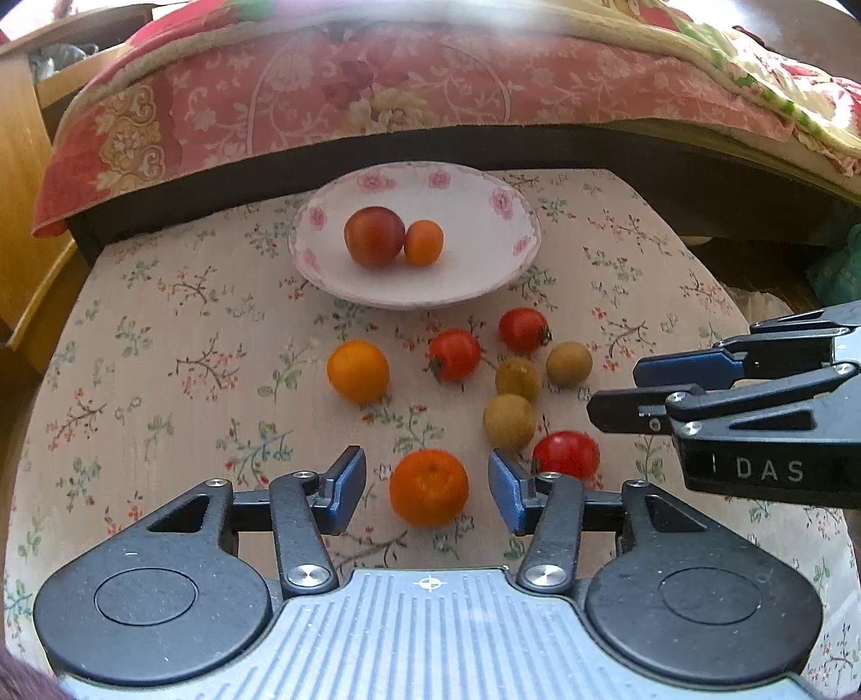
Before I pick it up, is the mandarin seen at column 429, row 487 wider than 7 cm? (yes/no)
No.
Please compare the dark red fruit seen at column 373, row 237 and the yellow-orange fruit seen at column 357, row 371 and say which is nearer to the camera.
yellow-orange fruit
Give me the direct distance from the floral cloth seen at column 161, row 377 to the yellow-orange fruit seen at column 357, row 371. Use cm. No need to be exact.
14
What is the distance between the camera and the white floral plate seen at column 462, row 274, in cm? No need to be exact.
28
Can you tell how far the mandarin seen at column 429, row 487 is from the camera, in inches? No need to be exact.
6
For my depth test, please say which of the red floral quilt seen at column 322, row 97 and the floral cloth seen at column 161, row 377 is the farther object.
red floral quilt
